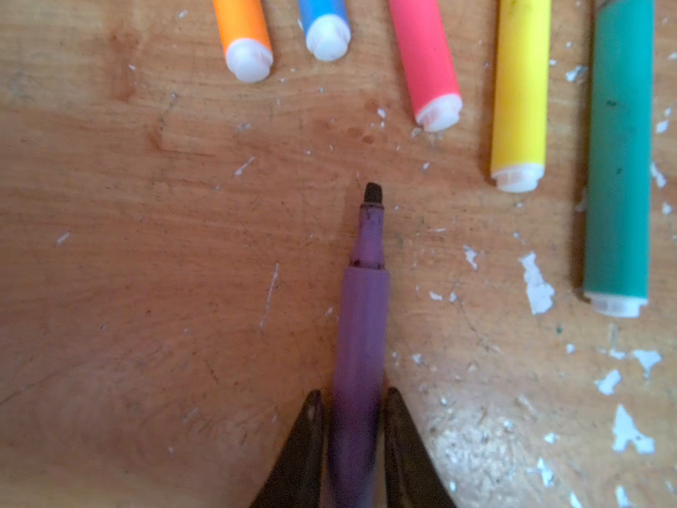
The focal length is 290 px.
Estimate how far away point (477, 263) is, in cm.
10.2
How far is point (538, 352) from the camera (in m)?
0.100
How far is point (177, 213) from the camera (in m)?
0.100
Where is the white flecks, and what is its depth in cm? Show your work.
Position in the image: (536, 287)
Edge pixels: (530, 253), (546, 311)
Apparent span = √((546 − 530)² + (311 − 253)²) = 60 px
Physical span ≈ 2.0 cm
Distance = focal length × physical span ÷ apparent span = 290 × 2.0 ÷ 60 = 9.7 cm
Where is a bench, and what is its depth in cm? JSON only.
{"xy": [108, 260], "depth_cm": 9.9}
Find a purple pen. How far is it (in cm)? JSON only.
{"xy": [360, 332], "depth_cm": 8.5}
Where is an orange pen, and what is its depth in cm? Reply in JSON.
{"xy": [242, 28], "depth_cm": 9.0}
